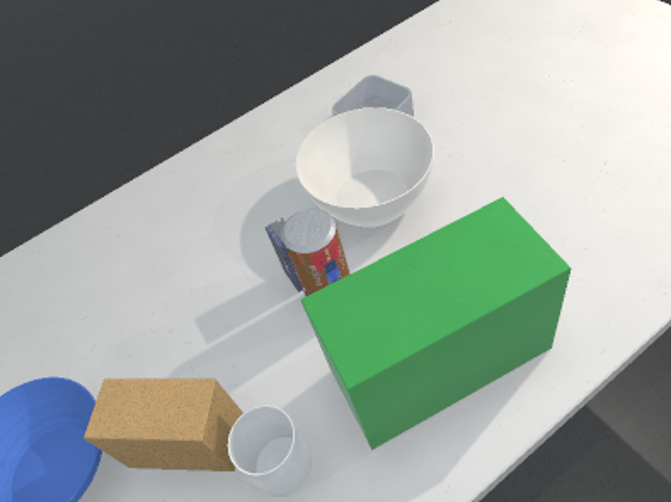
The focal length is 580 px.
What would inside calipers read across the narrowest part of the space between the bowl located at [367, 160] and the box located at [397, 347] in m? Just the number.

0.103

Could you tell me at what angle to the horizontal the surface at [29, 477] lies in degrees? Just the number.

0

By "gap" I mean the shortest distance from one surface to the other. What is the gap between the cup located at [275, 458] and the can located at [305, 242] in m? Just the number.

0.126

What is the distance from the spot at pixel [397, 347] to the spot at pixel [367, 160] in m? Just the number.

0.361

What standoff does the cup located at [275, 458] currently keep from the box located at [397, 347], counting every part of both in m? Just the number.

0.051

